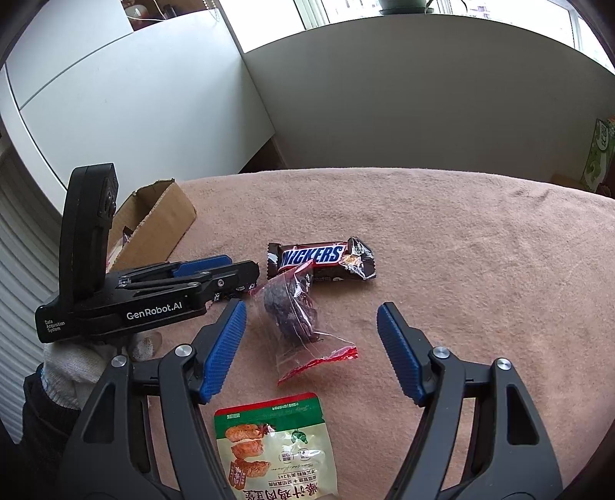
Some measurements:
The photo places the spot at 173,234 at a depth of 27.7 cm.
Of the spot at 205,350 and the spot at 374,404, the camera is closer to the spot at 205,350.
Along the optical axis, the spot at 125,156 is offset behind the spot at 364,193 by 12.2 cm.
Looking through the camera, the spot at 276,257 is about 19.2 cm away.
